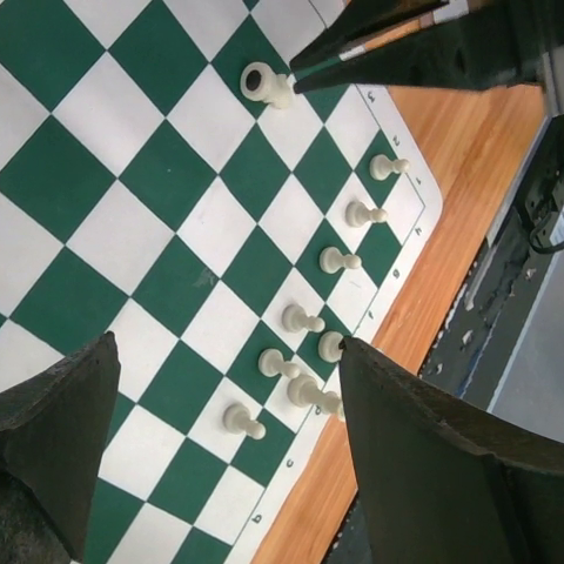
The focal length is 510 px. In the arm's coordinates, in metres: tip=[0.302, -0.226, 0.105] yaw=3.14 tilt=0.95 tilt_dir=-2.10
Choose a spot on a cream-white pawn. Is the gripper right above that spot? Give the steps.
Cream-white pawn: pixel (384, 167)
Spot straight below the gripper: (106, 306)
Error right in the picture: about 0.182 m
Error up in the picture: about 0.075 m
Picture right, in the arm's axes = (cos(yaw), sin(yaw)) = (cos(3.14), sin(3.14)) = (-1.000, 0.002)
Picture up, in the arm's axes = (-sin(yaw), cos(yaw)) = (-0.002, -1.000)
Move = error right * picture right + error up * picture up = 0.182 * (-1.000, 0.002) + 0.075 * (-0.002, -1.000) = (-0.182, -0.075) m
Goal = tip + move = (0.302, -0.226) + (-0.182, -0.075) = (0.120, -0.301) m
Length of the move = sqrt((-0.182)^2 + (-0.075)^2) = 0.197 m
Lined up (within 0.02 m)? 0.197 >= 0.02, so no
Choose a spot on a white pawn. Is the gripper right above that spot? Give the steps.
White pawn: pixel (240, 423)
Spot straight below the gripper: (106, 306)
Error right in the picture: about 0.071 m
Error up in the picture: about -0.068 m
Picture right, in the arm's axes = (cos(yaw), sin(yaw)) = (cos(3.14), sin(3.14)) = (-1.000, 0.002)
Picture up, in the arm's axes = (-sin(yaw), cos(yaw)) = (-0.002, -1.000)
Move = error right * picture right + error up * picture up = 0.071 * (-1.000, 0.002) + (-0.068) * (-0.002, -1.000) = (-0.071, 0.068) m
Goal = tip + move = (0.302, -0.226) + (-0.071, 0.068) = (0.231, -0.158) m
Length of the move = sqrt((-0.071)^2 + 0.068^2) = 0.098 m
Lined up (within 0.02 m)? 0.098 >= 0.02, so no
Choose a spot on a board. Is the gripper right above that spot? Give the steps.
Board: pixel (18, 185)
Spot straight below the gripper: (106, 306)
Error right in the picture: about -0.036 m
Error up in the picture: about 0.051 m
Picture right, in the arm's axes = (cos(yaw), sin(yaw)) = (cos(3.14), sin(3.14)) = (-1.000, 0.002)
Picture up, in the arm's axes = (-sin(yaw), cos(yaw)) = (-0.002, -1.000)
Move = error right * picture right + error up * picture up = -0.036 * (-1.000, 0.002) + 0.051 * (-0.002, -1.000) = (0.036, -0.051) m
Goal = tip + move = (0.302, -0.226) + (0.036, -0.051) = (0.338, -0.277) m
Length of the move = sqrt(0.036^2 + (-0.051)^2) = 0.062 m
Lined up (within 0.02 m)? 0.062 >= 0.02, so no
